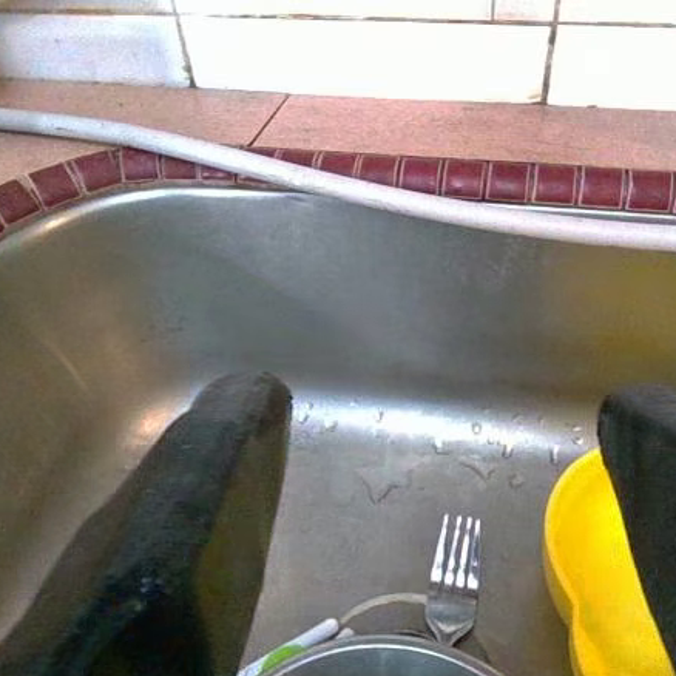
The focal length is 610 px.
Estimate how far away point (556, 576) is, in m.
0.24
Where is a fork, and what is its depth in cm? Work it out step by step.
Pixel: (452, 576)
Edge pixels: (429, 574), (479, 582)
Size in pixels = sqrt((479 - 429)**2 + (582 - 574)**2) = 51 px
True size ~ 2.5 cm
Depth = focal length * true size / size in pixels = 610 * 2.5 / 51 = 29.9 cm
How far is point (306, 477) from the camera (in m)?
0.34
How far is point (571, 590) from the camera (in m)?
0.24
